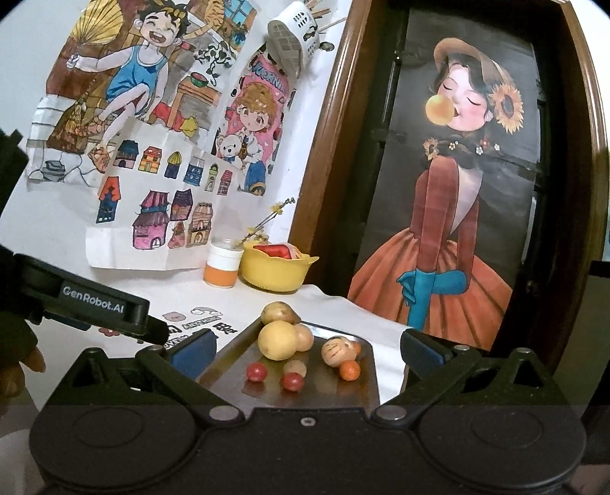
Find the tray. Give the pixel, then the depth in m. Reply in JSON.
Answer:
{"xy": [229, 361], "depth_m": 0.338}

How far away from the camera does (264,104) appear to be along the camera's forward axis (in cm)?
66.7

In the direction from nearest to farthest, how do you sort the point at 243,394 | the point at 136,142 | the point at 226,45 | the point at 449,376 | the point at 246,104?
the point at 449,376
the point at 243,394
the point at 136,142
the point at 226,45
the point at 246,104

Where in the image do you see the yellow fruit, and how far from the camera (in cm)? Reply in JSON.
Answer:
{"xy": [277, 339], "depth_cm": 37.0}

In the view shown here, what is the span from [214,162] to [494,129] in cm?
97.7

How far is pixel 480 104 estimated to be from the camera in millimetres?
824

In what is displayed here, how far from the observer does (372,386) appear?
341 mm

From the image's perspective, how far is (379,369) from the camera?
0.420 meters

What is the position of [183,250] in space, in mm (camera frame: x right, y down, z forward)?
(-265, -27, 569)

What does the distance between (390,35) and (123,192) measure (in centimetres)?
120.8

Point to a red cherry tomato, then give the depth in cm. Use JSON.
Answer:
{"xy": [292, 380], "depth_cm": 31.2}

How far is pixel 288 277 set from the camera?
69.4 cm

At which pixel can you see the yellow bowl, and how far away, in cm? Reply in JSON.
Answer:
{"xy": [272, 275], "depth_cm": 67.9}

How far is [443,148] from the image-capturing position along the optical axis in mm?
892

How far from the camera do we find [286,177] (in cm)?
87.3

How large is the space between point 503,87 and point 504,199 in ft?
1.588

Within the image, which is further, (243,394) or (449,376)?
(243,394)

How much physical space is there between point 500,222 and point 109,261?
1.119 metres

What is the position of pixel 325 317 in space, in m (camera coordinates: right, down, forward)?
(0.038, 0.122, 0.628)

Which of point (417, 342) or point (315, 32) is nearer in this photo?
point (417, 342)

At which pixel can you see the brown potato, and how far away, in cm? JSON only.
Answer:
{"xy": [277, 310], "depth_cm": 46.6}

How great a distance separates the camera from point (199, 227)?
0.605 metres
